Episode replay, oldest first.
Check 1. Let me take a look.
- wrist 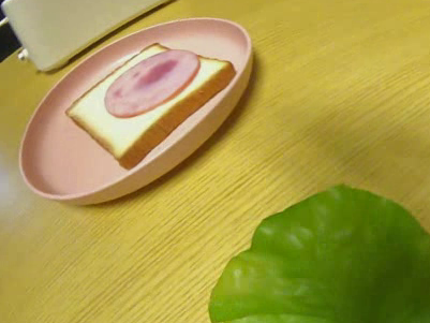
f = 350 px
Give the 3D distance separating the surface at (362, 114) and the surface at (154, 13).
38.9cm
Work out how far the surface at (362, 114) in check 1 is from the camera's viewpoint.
22.2cm
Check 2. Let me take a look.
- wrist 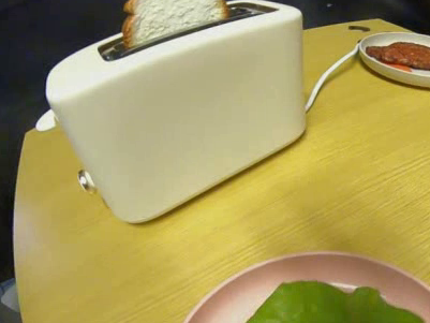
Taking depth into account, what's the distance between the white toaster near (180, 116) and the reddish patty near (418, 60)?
40.2cm
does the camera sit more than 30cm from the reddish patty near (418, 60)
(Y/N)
Y
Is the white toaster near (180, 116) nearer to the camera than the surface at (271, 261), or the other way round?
the surface at (271, 261)
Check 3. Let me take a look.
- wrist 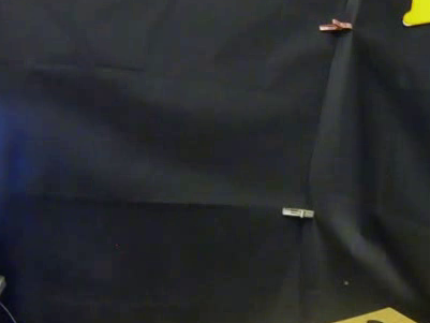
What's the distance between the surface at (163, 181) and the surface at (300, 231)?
47.2cm
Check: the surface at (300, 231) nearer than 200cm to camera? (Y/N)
Y
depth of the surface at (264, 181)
102.6cm
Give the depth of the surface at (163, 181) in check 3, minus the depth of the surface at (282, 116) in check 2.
60.5cm
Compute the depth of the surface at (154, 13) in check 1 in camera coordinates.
47.5cm
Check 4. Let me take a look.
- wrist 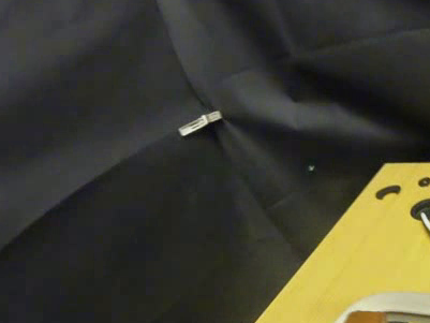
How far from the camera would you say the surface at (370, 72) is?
57.4cm
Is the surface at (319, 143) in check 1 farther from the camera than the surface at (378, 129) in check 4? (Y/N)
N
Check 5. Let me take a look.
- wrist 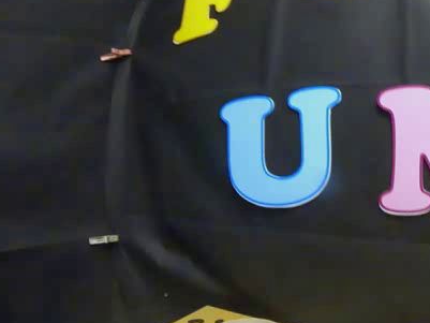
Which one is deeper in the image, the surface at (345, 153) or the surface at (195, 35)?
the surface at (195, 35)
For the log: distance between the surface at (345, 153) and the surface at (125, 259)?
86.0cm
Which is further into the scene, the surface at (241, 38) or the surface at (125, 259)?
the surface at (125, 259)
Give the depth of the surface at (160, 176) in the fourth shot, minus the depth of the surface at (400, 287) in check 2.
57.6cm
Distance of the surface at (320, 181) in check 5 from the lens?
75.0cm
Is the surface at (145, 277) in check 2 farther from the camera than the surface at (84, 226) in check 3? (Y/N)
N
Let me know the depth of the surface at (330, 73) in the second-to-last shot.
63.9cm
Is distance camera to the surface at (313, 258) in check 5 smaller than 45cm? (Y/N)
N
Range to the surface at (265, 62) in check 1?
29.6cm
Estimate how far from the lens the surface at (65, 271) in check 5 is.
104.0cm
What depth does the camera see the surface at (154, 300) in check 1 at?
18.8cm
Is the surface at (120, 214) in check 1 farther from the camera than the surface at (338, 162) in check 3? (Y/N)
N
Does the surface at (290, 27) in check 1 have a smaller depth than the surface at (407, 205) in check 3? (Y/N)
Y
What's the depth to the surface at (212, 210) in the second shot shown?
32.5cm
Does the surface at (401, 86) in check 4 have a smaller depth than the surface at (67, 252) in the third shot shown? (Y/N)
Y
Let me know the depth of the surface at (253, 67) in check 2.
27.7cm
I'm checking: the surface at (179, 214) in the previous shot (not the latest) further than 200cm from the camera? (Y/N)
N
